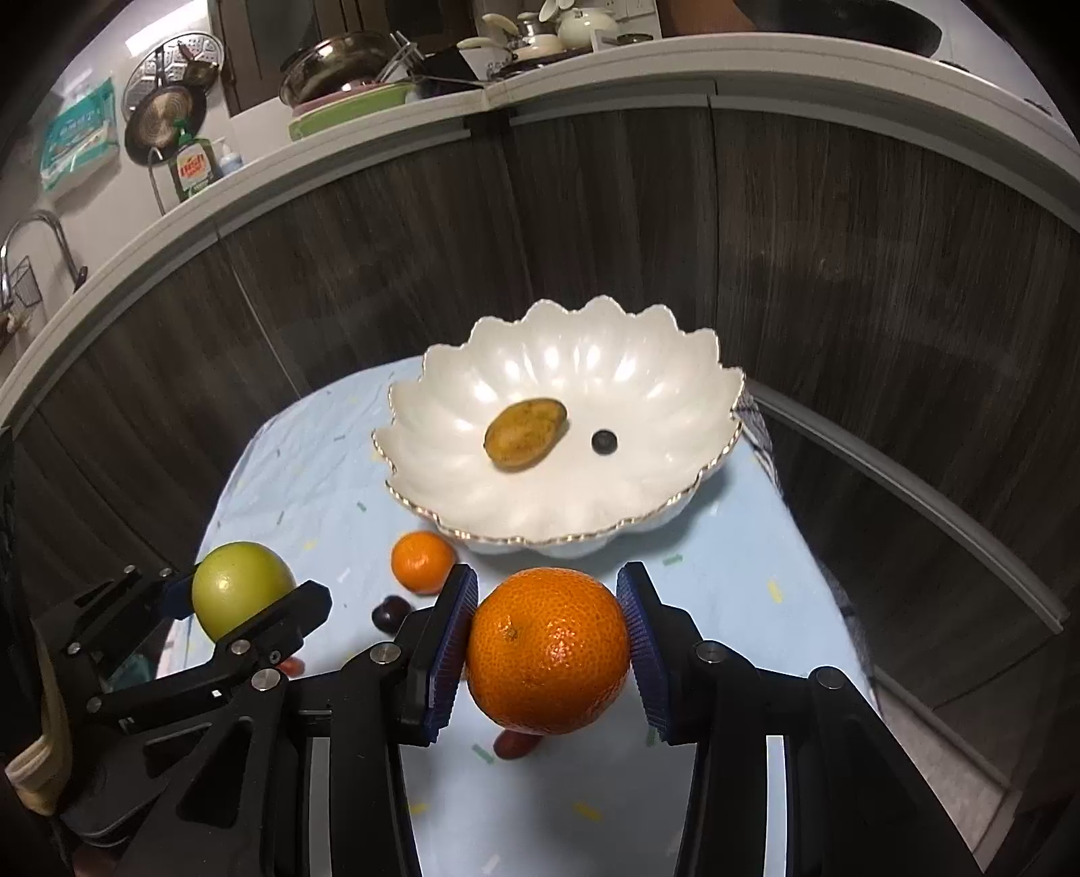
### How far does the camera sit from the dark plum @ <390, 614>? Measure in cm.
It's 24.6 cm away.

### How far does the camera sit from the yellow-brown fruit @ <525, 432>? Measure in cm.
It's 31.5 cm away.

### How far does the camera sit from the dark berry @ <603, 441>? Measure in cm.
It's 32.7 cm away.

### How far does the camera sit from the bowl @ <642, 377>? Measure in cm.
It's 37.2 cm away.

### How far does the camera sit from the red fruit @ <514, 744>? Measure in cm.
It's 18.5 cm away.

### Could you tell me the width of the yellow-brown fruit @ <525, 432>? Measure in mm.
I'd say 51 mm.

